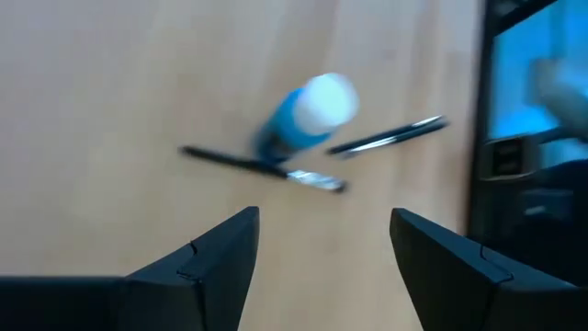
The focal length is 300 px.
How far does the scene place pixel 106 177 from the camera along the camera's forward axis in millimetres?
192

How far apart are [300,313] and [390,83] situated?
0.747 feet

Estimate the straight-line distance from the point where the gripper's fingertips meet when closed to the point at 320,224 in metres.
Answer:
0.137

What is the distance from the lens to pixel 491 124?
1.098 ft

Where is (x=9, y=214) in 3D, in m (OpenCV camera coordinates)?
(-0.167, 0.027, 0.171)

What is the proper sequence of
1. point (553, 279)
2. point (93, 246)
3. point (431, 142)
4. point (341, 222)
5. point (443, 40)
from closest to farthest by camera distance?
1. point (553, 279)
2. point (93, 246)
3. point (341, 222)
4. point (431, 142)
5. point (443, 40)

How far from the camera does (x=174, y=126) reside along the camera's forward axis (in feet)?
0.701

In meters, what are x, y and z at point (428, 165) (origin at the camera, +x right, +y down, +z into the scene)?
(0.134, -0.003, 0.300)

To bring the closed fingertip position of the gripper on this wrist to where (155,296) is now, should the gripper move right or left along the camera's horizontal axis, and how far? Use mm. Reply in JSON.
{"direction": "left", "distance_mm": 31}

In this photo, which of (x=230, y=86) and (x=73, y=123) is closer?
(x=73, y=123)

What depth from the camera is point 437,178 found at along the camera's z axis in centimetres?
30.2

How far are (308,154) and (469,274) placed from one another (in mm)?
191

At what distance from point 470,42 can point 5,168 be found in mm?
453

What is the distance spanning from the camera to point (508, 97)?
13.67 inches

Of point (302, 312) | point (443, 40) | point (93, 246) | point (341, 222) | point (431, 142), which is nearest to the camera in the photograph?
point (93, 246)

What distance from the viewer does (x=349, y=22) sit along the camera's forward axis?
0.291 metres

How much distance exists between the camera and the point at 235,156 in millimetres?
227

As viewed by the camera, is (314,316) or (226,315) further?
(314,316)

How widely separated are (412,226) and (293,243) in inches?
6.08

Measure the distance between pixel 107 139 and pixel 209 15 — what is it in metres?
0.125

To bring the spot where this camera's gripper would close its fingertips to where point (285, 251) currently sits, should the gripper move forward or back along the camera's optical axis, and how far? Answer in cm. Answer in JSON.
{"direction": "forward", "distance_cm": 12.0}

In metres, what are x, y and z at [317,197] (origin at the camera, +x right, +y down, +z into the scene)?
(0.017, 0.024, 0.247)

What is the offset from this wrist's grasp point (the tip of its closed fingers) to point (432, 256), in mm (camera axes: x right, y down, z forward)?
(26, 5, -31)

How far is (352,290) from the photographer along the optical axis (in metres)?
0.246

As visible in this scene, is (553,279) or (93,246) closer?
(553,279)

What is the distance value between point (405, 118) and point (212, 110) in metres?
0.188

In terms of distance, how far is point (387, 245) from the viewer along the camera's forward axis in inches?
10.47
